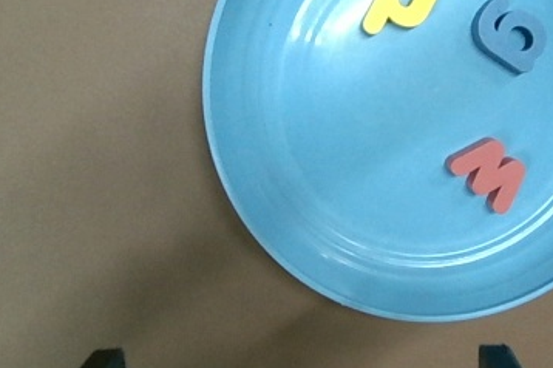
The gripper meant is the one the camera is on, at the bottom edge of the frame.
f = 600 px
To grab the red zigzag letter, do I steer left or right?
Answer: right
What does the arm have to do, in the gripper's frame, to bring its fingertips to the blue plate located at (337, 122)? Use centimeters.
Answer: 0.9cm to the right, 5.4cm up, 10.2cm forward
Compute the up-down displacement of the red zigzag letter from the gripper's pointing axis in the gripper frame. Use centimeters.
Answer: 3.1cm up
i need the depth for the red zigzag letter
Use centimeters.
Answer: 26.6cm
